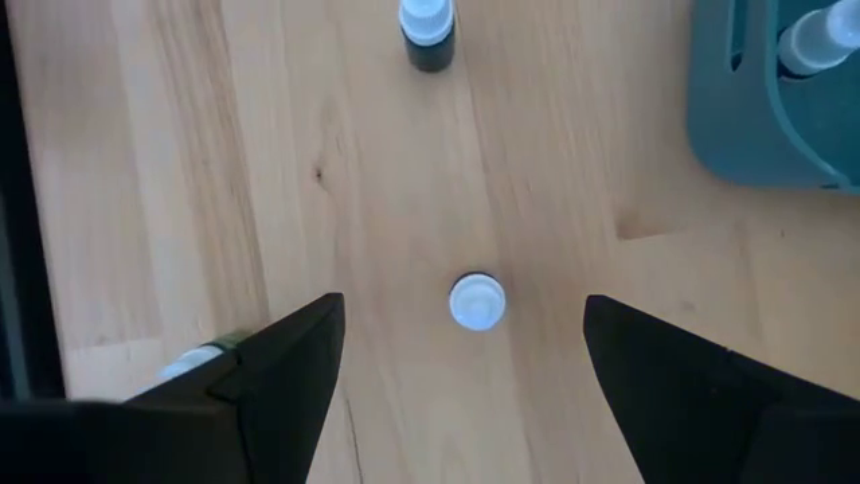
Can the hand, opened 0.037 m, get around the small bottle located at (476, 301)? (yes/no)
yes
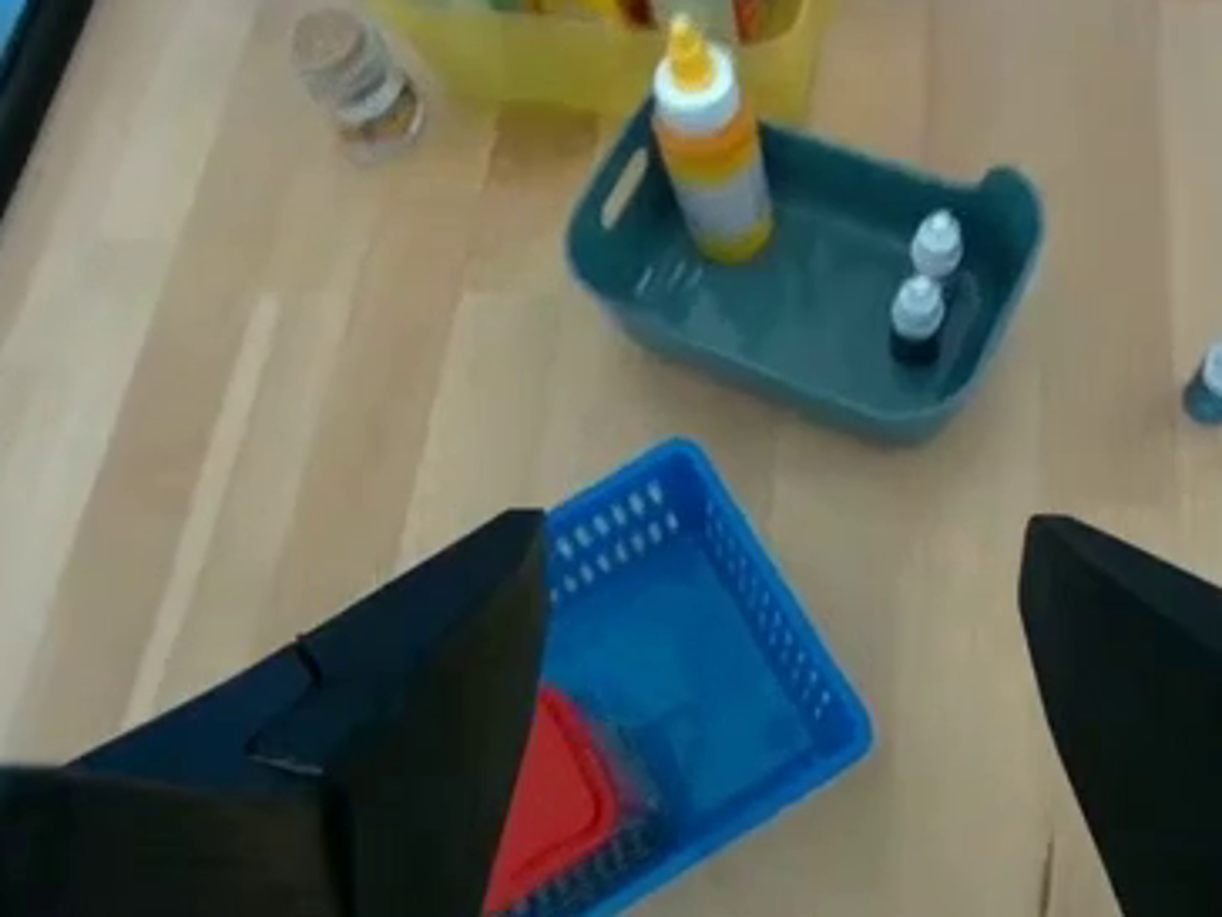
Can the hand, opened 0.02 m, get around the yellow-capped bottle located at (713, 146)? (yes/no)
no
